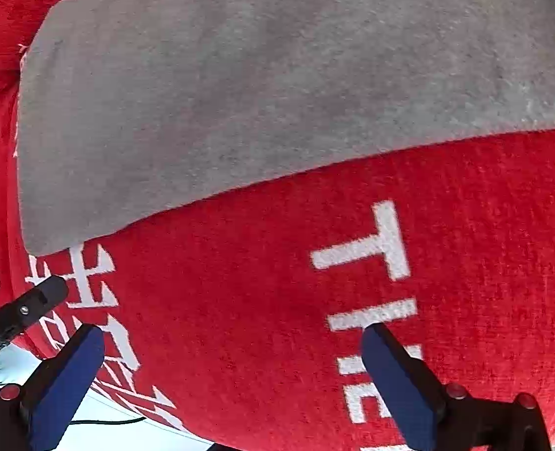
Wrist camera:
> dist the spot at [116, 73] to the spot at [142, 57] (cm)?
Looks like 3 centimeters.
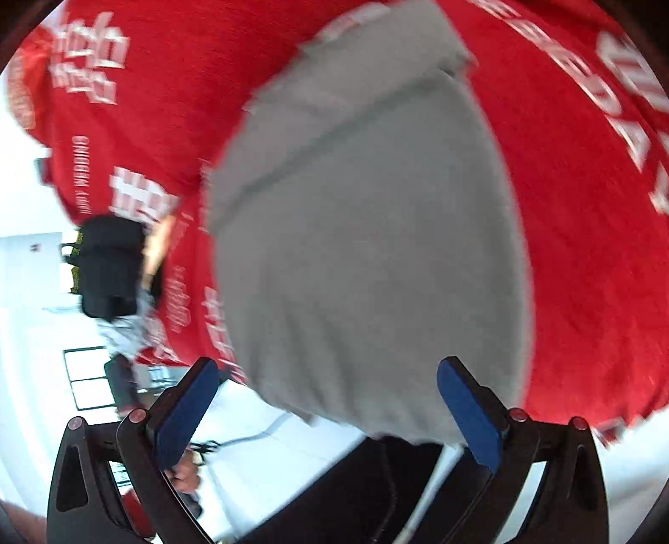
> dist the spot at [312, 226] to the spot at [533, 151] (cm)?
Looks like 19 centimeters.
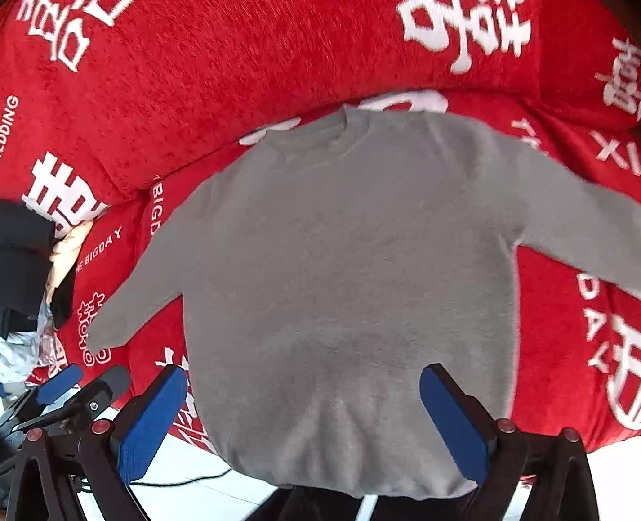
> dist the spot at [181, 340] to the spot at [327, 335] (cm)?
Looks like 23 centimeters.
